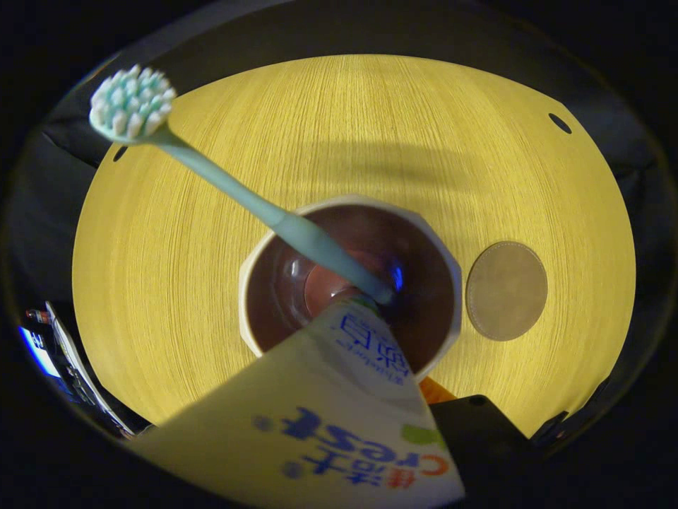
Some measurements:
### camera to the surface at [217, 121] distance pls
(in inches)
10.9 inches

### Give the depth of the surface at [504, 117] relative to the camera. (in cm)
26.8 centimeters

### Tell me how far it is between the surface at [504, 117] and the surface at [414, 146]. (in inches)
10.1 inches

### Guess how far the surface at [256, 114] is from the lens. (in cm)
27.5 centimeters

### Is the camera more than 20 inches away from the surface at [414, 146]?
no

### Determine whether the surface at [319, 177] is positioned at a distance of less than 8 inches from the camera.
no

